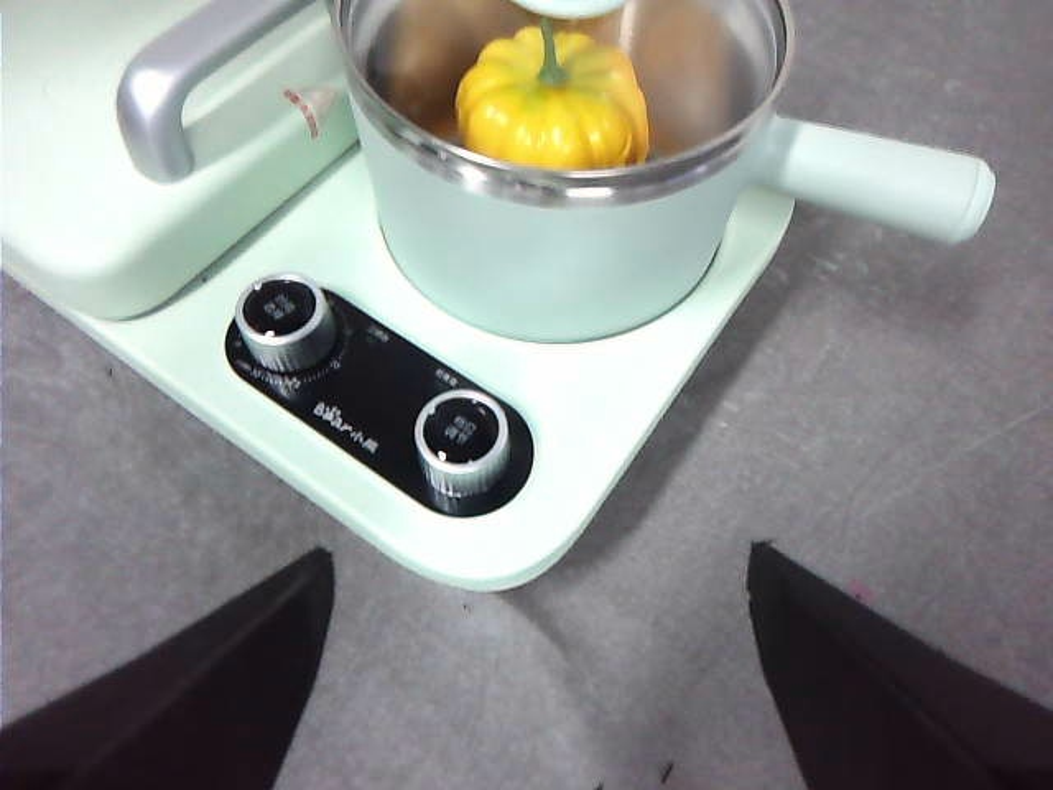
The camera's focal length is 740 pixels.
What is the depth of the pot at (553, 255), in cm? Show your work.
True span ≈ 22.1 cm
Edge pixels: (371, 171), (991, 171)
Apparent span = 991 - 371 = 620 px
Depth = focal length · true span / apparent span = 740 · 22.1 / 620 = 26.4 cm
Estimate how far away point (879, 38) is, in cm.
49.0
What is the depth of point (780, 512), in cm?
32.7
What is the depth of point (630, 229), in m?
0.246
